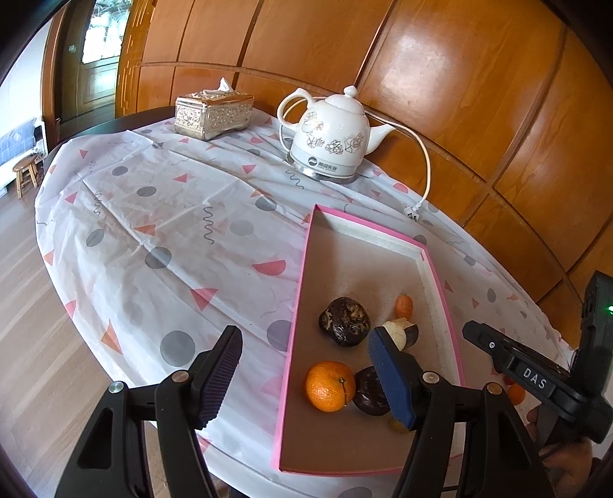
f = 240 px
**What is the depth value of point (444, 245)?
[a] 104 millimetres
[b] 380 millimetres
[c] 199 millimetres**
[b] 380 millimetres

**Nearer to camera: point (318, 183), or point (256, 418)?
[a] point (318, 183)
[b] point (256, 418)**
[b] point (256, 418)

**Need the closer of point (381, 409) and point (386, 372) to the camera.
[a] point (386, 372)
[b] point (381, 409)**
[a] point (386, 372)

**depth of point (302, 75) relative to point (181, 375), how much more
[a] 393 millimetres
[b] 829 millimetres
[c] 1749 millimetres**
[a] 393 millimetres

